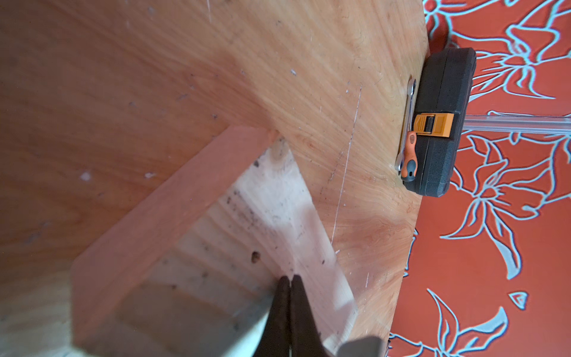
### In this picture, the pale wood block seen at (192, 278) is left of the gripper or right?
left

